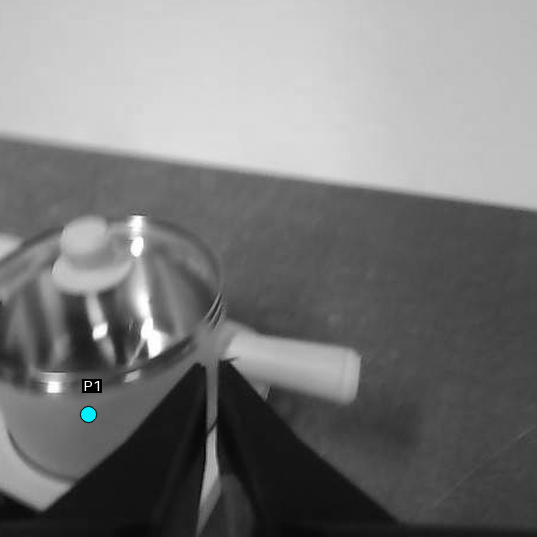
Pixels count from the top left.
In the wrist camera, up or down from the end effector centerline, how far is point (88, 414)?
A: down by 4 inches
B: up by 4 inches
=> A
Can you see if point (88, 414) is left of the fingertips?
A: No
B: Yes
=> B
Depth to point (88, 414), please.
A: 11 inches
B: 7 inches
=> A
